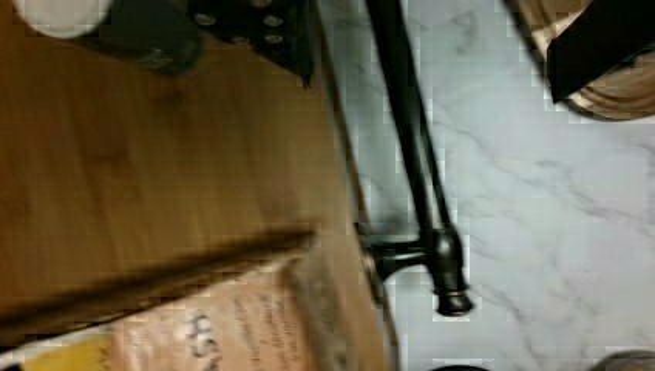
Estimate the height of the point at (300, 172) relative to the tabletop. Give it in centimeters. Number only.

12.7

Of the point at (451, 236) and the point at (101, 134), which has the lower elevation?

point at (451, 236)

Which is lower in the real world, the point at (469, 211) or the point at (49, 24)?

point at (469, 211)

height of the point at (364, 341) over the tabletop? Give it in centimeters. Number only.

12.6

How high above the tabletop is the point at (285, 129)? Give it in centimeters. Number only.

12.7

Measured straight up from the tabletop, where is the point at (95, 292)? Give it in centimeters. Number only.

12.6

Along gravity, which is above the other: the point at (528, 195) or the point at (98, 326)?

point at (98, 326)

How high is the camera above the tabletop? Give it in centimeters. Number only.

38.4

